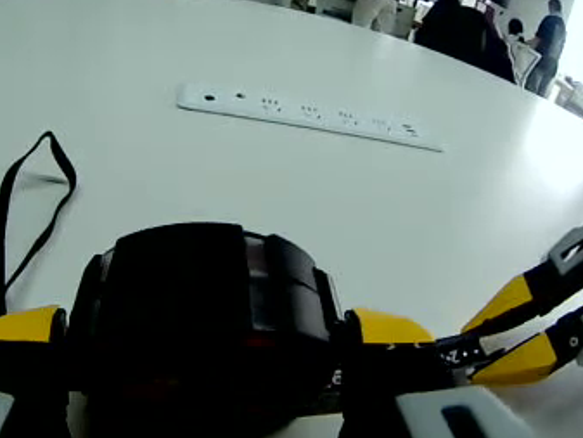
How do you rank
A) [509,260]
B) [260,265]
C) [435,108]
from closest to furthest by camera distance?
[260,265] < [509,260] < [435,108]

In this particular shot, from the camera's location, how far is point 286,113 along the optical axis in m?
0.339

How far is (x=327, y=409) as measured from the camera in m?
0.120

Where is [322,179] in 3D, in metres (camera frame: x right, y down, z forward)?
(0.024, -0.029, 0.274)

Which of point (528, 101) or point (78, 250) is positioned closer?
point (78, 250)

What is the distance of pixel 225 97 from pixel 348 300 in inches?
8.98

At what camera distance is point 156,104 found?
0.284 meters

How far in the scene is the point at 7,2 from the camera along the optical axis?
399 millimetres

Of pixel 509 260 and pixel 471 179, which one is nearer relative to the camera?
pixel 509 260

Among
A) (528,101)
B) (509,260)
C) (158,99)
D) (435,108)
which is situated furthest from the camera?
(528,101)

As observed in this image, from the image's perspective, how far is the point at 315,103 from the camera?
37.8 cm

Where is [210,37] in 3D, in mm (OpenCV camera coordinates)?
(-111, -257, 460)

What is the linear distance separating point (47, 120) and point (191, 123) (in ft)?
0.385

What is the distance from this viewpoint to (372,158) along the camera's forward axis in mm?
323

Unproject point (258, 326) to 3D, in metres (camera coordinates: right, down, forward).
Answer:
(-0.006, 0.024, 0.077)

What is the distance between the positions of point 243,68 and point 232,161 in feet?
0.637

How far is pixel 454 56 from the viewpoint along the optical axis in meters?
1.211

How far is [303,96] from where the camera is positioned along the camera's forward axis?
1.252 feet

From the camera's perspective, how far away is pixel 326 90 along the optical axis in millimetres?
414

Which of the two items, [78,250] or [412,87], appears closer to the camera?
[78,250]

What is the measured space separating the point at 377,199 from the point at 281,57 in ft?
0.951

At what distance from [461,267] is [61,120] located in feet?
1.045

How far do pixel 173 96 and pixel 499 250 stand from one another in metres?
0.321
